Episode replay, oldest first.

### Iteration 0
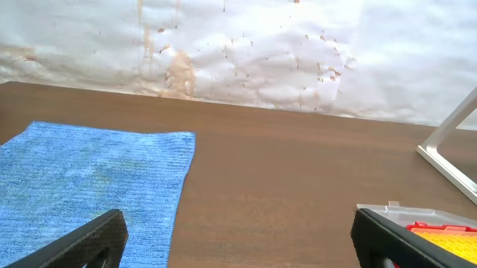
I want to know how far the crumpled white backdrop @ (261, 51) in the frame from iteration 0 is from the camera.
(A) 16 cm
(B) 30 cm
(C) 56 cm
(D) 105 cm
C

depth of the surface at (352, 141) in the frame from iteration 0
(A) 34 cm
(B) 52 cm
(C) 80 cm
B


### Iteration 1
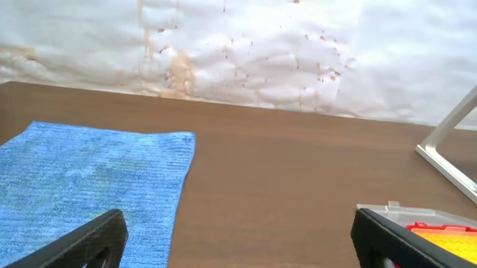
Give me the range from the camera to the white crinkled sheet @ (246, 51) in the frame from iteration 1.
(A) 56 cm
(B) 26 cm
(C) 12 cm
A

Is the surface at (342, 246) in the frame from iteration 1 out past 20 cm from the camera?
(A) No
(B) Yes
B

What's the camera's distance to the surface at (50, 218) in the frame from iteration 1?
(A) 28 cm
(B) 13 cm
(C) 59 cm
A

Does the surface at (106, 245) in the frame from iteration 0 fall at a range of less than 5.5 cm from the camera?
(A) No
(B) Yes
A

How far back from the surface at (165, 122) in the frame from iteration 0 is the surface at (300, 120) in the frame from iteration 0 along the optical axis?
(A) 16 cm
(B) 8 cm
B

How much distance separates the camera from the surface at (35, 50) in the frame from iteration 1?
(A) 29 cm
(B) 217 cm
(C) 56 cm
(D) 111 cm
C

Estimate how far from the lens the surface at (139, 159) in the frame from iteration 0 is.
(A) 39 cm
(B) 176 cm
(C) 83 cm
A

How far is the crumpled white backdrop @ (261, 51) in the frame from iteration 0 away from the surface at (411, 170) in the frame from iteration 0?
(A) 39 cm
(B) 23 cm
A

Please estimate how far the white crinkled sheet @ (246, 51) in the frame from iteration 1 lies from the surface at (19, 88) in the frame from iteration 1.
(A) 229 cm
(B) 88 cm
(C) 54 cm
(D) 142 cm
C

